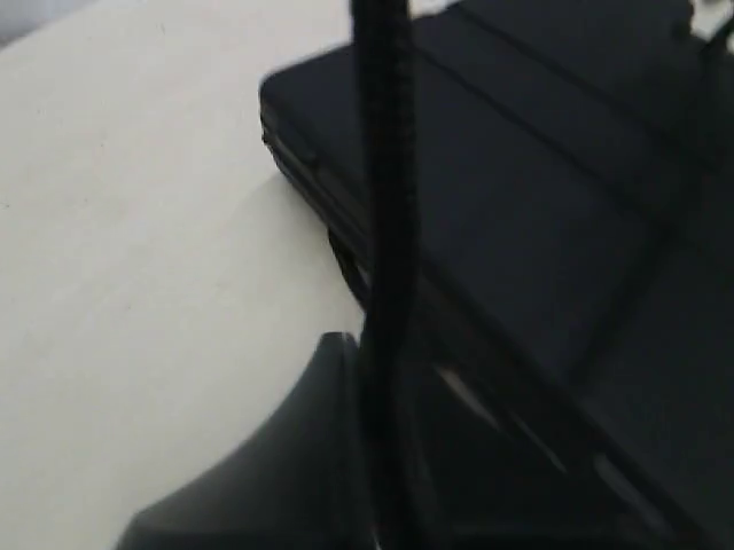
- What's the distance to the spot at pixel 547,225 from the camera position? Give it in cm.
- 19.0 cm.
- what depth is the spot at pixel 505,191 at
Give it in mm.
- 201 mm.
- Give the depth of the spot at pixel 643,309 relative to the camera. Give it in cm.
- 16.8 cm.
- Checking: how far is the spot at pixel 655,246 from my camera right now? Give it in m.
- 0.181 m.
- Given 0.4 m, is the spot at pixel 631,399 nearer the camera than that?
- Yes.
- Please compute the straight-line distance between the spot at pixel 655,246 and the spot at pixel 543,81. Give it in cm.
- 9.1 cm.
